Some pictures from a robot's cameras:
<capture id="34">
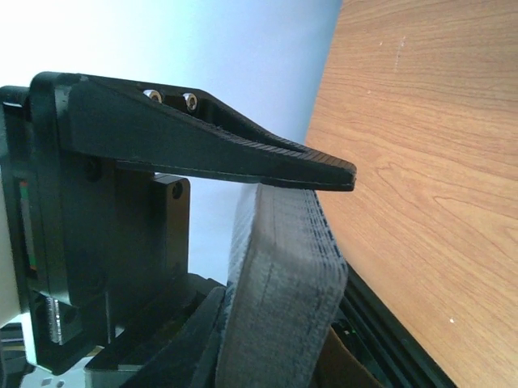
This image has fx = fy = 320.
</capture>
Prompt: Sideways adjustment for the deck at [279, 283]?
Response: 0.3 cm right

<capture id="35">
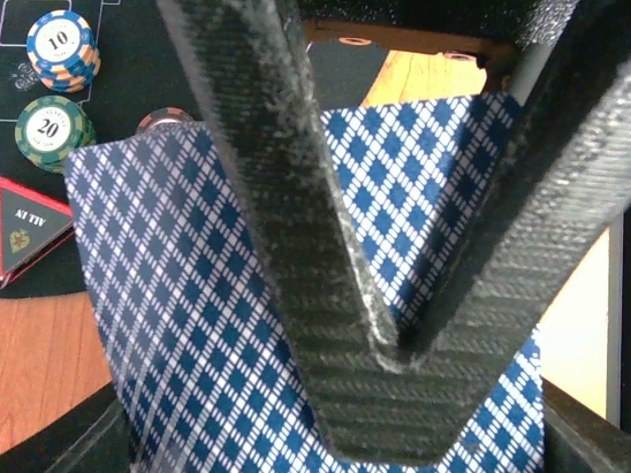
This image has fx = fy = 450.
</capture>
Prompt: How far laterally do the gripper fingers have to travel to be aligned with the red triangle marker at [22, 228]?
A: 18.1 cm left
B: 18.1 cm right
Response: A: 18.1 cm left

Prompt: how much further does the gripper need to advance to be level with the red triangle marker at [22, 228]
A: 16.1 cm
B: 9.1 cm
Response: A: 16.1 cm

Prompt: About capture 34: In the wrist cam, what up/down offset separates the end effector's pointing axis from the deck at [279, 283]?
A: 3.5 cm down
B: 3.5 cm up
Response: B: 3.5 cm up

